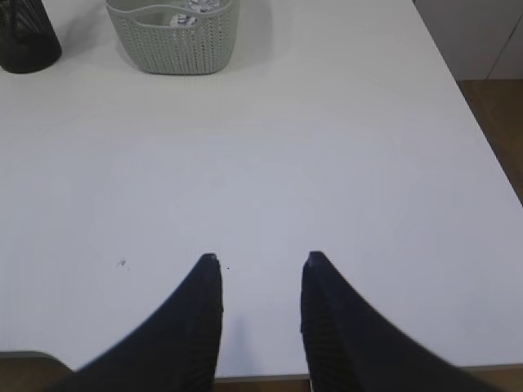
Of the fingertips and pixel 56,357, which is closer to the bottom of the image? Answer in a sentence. Pixel 56,357 is closer to the bottom edge than the fingertips.
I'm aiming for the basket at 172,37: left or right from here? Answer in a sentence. The answer is left.
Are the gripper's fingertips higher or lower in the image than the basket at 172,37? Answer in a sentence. In the image, the gripper's fingertips appear lower than the basket at 172,37.
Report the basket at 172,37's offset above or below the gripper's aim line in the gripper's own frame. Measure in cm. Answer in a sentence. Nudge it 3.1 centimetres up.
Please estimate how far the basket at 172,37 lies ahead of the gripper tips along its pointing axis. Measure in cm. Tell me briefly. 39.2 centimetres from the fingertips.
